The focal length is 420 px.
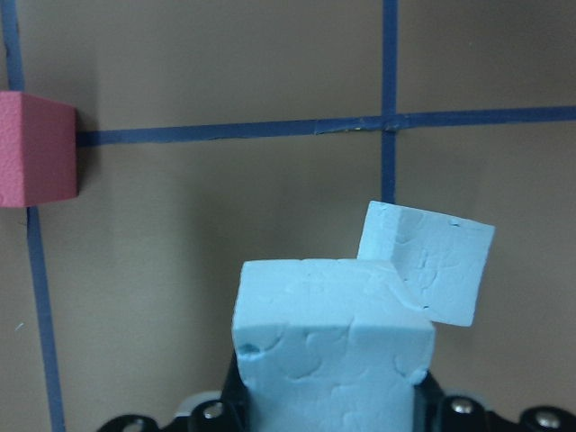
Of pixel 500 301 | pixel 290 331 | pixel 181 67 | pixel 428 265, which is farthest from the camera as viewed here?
pixel 500 301

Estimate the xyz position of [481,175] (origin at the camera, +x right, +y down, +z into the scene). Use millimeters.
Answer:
(133, -30, 290)

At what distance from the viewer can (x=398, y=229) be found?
233 mm

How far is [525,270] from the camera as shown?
300 mm

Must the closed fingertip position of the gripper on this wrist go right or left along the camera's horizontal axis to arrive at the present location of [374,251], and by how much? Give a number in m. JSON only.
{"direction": "right", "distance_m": 0.039}

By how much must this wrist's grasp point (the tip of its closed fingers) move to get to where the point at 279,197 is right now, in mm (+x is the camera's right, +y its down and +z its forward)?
(-20, -71, 127)

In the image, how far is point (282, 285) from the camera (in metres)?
0.140

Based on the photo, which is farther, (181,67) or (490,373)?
(490,373)

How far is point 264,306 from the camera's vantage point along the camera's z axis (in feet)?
0.421

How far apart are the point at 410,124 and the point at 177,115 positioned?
0.157 metres

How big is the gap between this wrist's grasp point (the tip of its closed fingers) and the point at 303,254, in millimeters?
136

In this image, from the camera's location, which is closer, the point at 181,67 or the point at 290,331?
the point at 290,331

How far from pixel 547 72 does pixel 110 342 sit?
35.6 centimetres

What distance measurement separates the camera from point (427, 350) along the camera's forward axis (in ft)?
0.401

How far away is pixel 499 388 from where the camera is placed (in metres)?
0.311

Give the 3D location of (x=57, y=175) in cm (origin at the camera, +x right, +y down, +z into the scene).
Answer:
(-14.2, -2.6, 25.4)

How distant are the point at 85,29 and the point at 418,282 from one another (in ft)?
0.857

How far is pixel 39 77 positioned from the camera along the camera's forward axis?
272 millimetres

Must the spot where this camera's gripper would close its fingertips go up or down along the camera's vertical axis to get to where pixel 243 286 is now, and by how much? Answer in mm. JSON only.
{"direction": "up", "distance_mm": 34}

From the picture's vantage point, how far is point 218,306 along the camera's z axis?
0.295 m

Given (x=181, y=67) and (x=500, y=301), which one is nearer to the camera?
(x=181, y=67)

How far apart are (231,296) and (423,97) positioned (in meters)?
0.190

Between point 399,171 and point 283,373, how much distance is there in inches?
7.79

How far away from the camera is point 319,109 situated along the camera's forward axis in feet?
0.922

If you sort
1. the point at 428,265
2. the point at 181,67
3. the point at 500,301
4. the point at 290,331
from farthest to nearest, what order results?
the point at 500,301, the point at 181,67, the point at 428,265, the point at 290,331

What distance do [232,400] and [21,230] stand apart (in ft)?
0.783

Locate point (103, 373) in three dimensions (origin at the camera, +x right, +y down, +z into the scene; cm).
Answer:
(-13.4, 11.2, 29.8)
